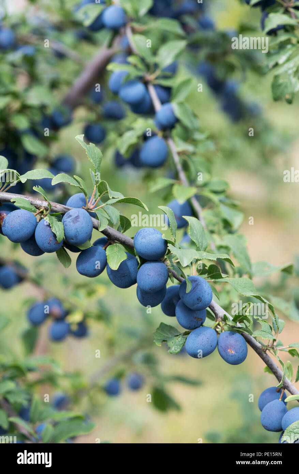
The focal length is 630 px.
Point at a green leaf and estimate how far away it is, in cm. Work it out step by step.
Location: (128, 201)
Endpoints: (107, 201), (145, 204)
Size in pixels = √((145 − 107)² + (204 − 201)²) = 38 px
Physical size ≈ 3.0 cm
Depth = focal length × physical size / size in pixels = 630 × 3.0 / 38 = 49.7 cm
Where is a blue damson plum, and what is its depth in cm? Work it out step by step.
Location: (124, 272)
Endpoints: (115, 285), (135, 257)
Size in pixels = √((135 − 115)² + (285 − 257)²) = 34 px
Physical size ≈ 2.7 cm
Depth = focal length × physical size / size in pixels = 630 × 2.7 / 34 = 50.0 cm
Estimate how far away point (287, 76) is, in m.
0.676
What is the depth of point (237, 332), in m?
0.488
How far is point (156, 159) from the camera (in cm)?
75.2
